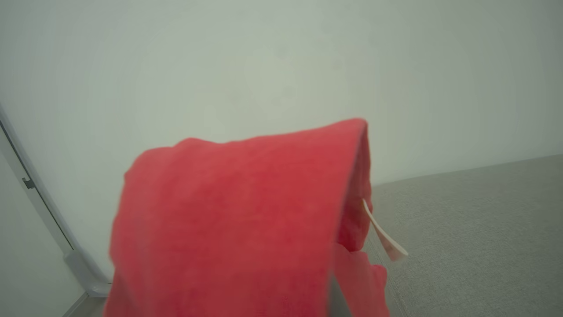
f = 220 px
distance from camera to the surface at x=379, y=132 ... 51 cm.
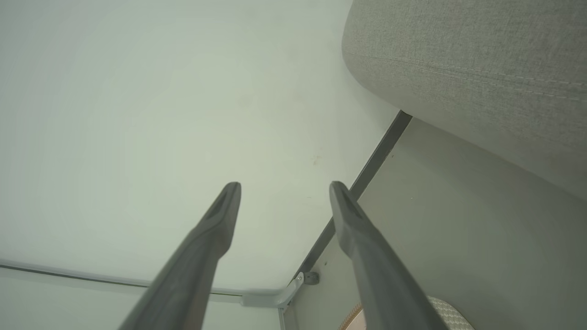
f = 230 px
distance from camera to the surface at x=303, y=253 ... 87 cm.
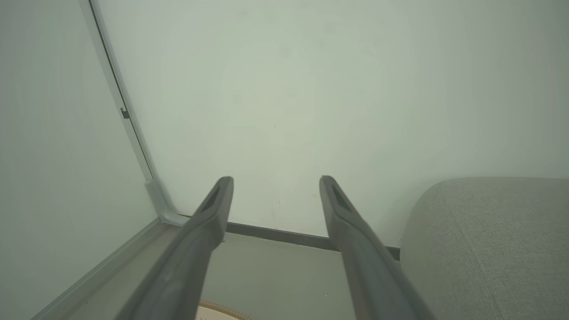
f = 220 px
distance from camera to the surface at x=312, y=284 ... 62 cm.
